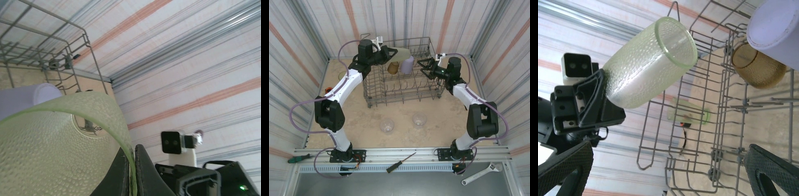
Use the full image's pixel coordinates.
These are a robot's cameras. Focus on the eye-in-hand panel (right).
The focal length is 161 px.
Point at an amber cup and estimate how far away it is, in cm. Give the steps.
Position in the image: (758, 69)
Edge pixels: (732, 53), (778, 82)
Span in the image = sqrt((778 - 732)^2 + (82 - 53)^2) = 54 px
Physical span: about 9.5 cm
Depth = focal length * physical span / span in the image = 161 * 9.5 / 54 = 28.3 cm
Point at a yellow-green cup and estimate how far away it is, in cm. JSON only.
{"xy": [648, 61], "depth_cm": 16.0}
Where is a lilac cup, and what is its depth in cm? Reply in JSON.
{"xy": [774, 28], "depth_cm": 16.5}
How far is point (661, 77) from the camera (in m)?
0.171
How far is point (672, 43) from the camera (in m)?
0.171
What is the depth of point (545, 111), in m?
0.287
